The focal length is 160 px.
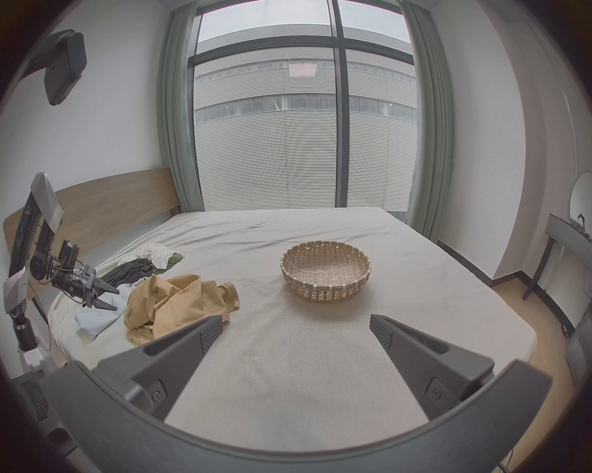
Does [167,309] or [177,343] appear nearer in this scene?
[177,343]

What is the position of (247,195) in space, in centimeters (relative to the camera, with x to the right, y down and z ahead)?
(-45.9, -40.3, 147.1)

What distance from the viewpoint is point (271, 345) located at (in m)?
0.309

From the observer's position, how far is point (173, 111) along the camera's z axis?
965mm

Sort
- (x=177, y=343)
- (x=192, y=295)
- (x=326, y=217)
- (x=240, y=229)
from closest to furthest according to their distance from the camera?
(x=177, y=343), (x=192, y=295), (x=240, y=229), (x=326, y=217)

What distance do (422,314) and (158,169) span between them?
6.303 ft

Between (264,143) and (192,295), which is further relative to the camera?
(264,143)

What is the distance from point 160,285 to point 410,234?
1.152 meters

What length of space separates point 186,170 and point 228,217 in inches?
25.71

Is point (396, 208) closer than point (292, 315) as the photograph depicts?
No

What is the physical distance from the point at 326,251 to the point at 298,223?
44.2cm

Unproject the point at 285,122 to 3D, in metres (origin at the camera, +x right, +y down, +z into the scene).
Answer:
(-0.085, -1.018, 1.231)

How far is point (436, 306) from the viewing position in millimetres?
343

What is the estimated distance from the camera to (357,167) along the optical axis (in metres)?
1.276

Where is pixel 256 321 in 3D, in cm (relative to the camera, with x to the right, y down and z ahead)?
(-9.8, 21.4, 37.0)

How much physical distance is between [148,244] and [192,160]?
975 millimetres

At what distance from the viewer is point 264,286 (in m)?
0.492

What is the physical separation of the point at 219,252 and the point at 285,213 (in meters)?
0.667

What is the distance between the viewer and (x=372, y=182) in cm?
131.6

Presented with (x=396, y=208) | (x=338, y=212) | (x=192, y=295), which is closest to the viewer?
(x=192, y=295)

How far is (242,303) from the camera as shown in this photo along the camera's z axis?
16.93 inches

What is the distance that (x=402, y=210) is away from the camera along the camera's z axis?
54.47 inches

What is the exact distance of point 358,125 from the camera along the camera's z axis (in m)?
1.131
